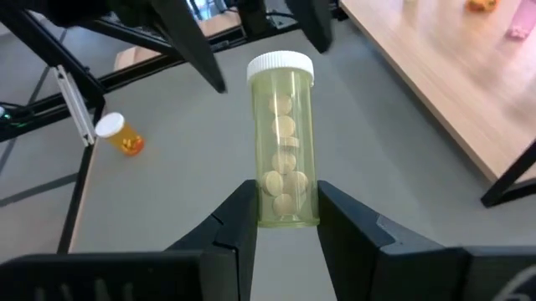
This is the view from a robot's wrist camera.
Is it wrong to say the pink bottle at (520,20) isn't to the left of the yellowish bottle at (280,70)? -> no
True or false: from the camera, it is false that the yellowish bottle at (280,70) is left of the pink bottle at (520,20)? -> false
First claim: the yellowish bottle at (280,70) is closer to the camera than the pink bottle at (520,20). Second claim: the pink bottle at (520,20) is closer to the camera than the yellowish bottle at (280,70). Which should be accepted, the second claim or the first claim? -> the first claim
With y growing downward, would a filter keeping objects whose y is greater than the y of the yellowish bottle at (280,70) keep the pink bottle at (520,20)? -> no
